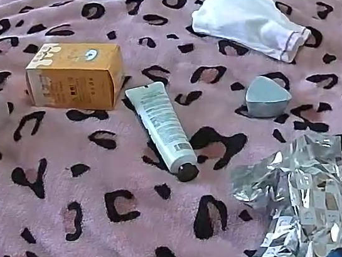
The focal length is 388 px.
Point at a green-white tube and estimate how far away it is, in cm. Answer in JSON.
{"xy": [162, 128], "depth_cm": 32.5}
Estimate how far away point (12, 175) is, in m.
0.308
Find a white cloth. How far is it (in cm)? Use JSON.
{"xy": [250, 22], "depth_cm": 39.0}
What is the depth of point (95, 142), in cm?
32.4
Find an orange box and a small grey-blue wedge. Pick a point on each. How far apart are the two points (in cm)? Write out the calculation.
Orange box: at (74, 75), depth ~ 33.1 cm
Small grey-blue wedge: at (267, 97), depth ~ 34.4 cm
Gap across the image ~ 17.4 cm
Depth gap = 34.4 - 33.1 = 1.3 cm
Total distance = sqrt(gap across the image**2 + depth gap**2) = sqrt(17.4**2 + 1.3**2) = 17.4 cm
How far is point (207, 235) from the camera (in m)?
0.282
